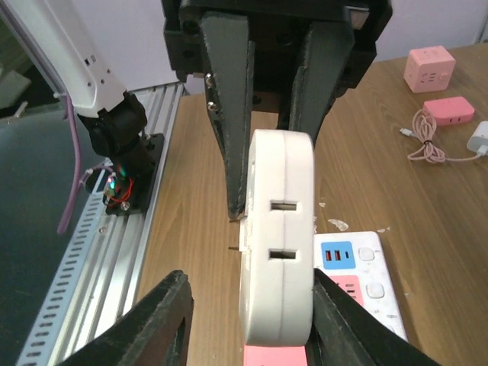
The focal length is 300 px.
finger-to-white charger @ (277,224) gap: 3 centimetres
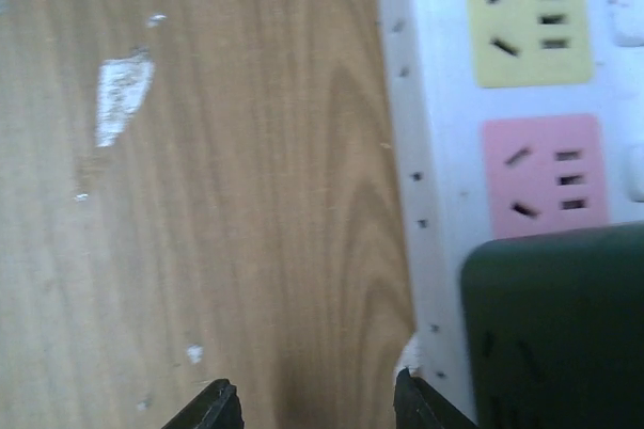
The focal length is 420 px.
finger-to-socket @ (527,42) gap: 10 centimetres
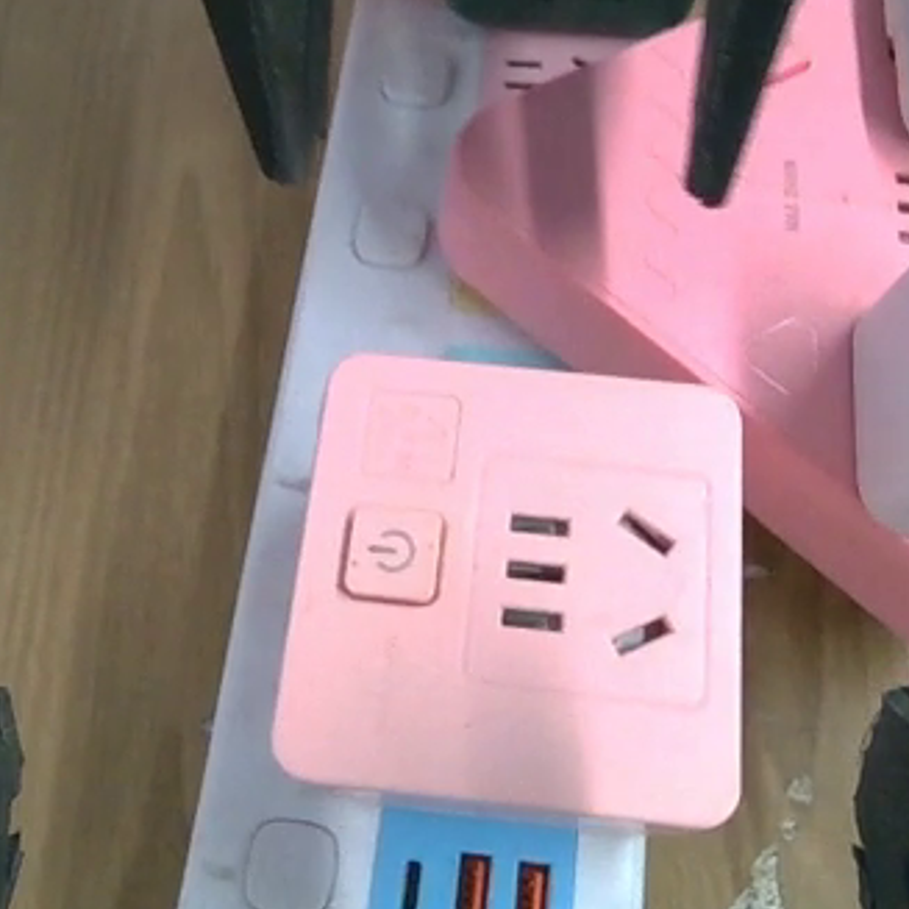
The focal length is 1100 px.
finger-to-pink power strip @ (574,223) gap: 12 centimetres
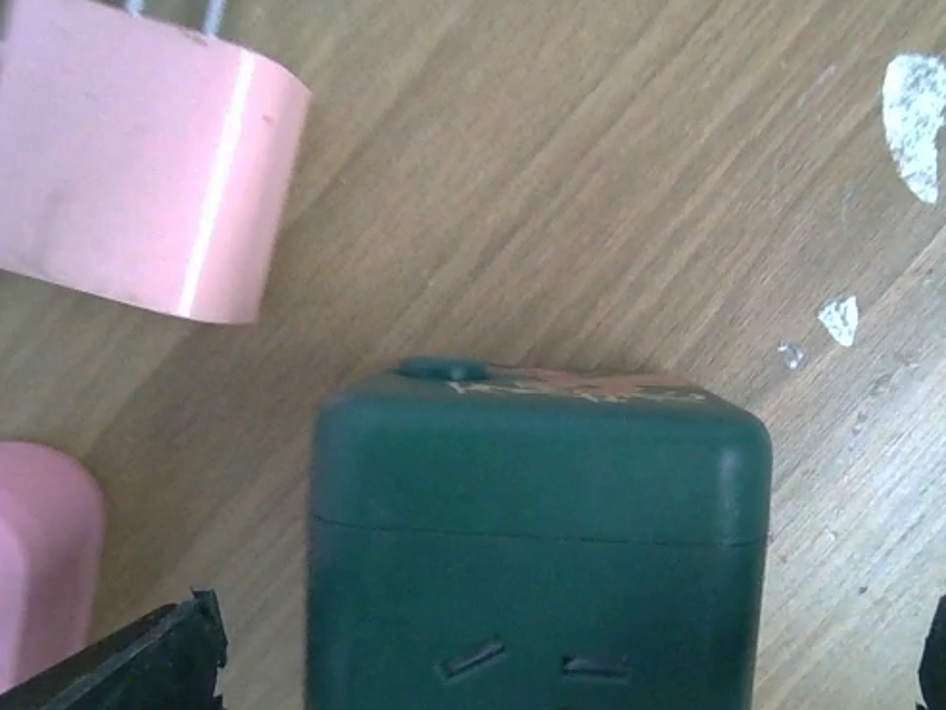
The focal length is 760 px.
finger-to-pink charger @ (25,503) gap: 9 centimetres
